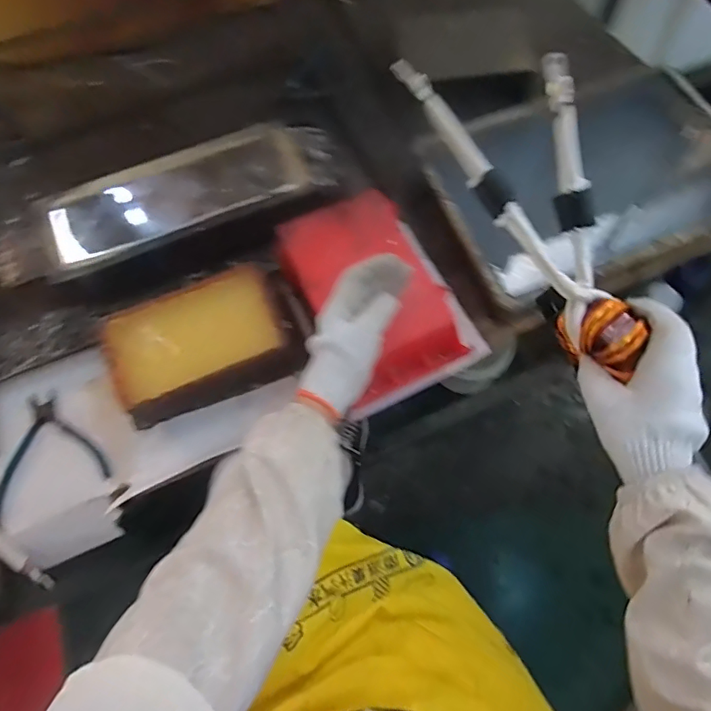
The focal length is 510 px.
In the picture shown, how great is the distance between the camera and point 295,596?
0.37 metres

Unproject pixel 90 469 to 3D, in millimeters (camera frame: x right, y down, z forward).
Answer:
(-308, 133, 632)

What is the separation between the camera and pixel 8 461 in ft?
2.13

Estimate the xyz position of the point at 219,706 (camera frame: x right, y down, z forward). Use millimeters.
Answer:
(-78, 205, 314)

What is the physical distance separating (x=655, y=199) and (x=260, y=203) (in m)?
0.57

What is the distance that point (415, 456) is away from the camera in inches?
52.61

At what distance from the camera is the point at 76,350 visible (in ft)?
2.30

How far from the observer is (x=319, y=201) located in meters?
0.68

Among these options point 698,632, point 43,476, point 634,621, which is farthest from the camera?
point 43,476

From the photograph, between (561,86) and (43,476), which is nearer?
(561,86)

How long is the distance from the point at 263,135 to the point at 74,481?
504 millimetres

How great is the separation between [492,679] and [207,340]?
18.80 inches

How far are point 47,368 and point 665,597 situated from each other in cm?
71.7

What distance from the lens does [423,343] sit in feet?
1.81

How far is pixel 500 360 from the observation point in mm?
1315

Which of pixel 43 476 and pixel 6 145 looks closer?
pixel 43 476

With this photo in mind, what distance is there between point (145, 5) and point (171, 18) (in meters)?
0.04

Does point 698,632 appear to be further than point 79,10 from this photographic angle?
No

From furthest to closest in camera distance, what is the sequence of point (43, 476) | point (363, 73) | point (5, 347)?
point (363, 73) → point (5, 347) → point (43, 476)

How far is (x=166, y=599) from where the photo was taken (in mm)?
345

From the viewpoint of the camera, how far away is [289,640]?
1.605 ft

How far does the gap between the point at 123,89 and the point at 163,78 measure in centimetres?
6.9

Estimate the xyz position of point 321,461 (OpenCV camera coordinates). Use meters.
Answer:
(-0.027, 0.088, 0.432)
